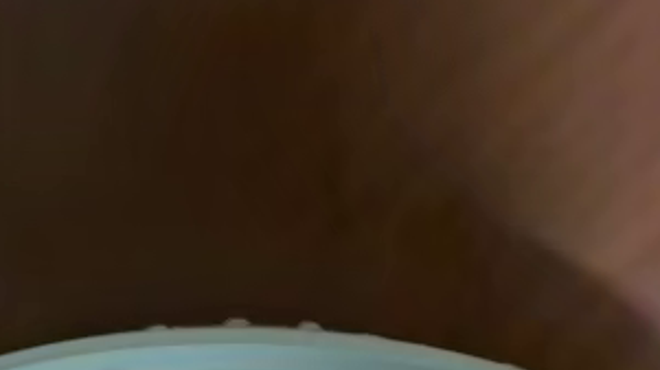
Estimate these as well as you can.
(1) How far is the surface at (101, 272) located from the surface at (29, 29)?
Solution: 0.032 m
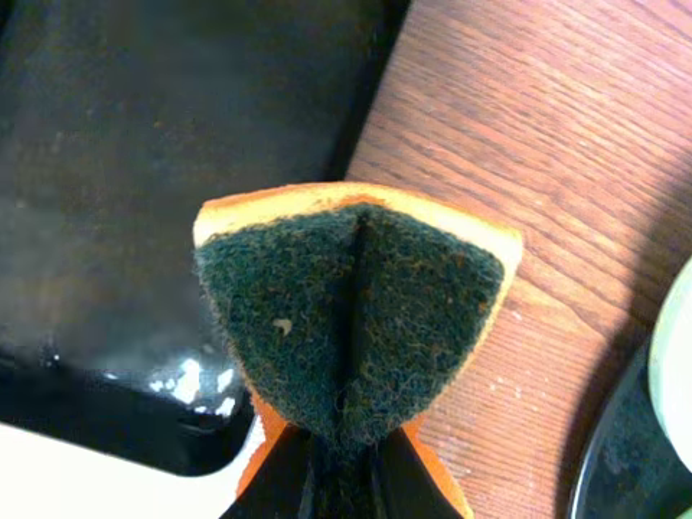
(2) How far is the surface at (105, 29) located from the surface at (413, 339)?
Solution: 0.246 m
